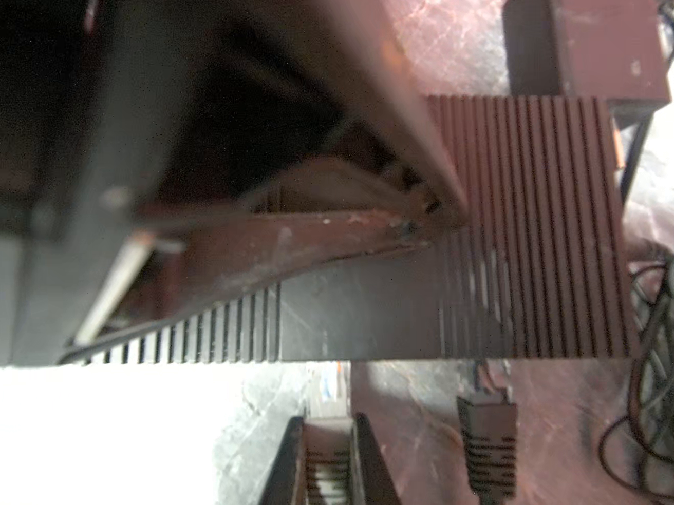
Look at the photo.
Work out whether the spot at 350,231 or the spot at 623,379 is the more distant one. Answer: The spot at 623,379 is the farther one.
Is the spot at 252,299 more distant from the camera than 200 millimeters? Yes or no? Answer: no
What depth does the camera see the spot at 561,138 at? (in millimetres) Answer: About 94 millimeters.
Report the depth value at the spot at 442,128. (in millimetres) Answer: Depth: 94 millimeters.
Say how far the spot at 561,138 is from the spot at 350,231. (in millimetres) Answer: Around 66 millimeters, point to point.
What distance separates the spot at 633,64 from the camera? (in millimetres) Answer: 104 millimeters from the camera.
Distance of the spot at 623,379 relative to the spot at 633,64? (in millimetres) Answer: It's about 93 millimeters.
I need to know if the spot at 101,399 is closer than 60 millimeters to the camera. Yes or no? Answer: no
